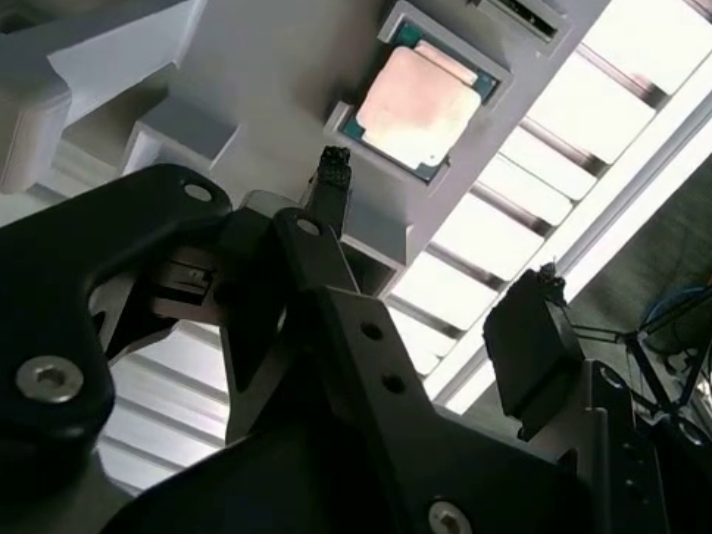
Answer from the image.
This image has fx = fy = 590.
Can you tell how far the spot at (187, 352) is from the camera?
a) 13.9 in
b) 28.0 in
a
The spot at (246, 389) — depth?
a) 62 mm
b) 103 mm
b
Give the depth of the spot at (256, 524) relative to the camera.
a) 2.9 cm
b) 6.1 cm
b
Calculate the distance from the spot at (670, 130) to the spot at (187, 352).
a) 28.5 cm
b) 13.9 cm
a
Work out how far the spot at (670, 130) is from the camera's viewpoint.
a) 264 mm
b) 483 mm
a
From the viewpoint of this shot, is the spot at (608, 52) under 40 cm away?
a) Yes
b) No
a
